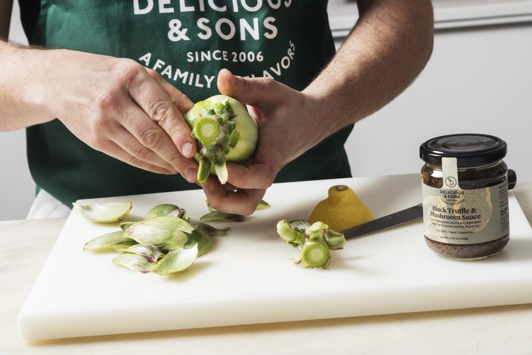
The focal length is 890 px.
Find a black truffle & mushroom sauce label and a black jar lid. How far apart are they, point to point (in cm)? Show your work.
Black truffle & mushroom sauce label: pixel (465, 210), depth ≈ 65.4 cm
Black jar lid: pixel (463, 149), depth ≈ 65.4 cm
Difference in the image plane ≈ 4.4 cm
Depth difference = 65.4 − 65.4 = 0.0 cm
Straight-line distance = √(difference in the image plane² + depth difference²) = √(4.4² + 0.0²) = 4.4 cm
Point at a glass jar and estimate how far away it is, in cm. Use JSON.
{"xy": [465, 195], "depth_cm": 65.3}
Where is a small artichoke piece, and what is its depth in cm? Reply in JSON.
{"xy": [311, 241], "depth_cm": 69.4}
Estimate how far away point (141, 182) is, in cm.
96.4
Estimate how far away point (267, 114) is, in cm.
77.1
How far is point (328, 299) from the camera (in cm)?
65.3
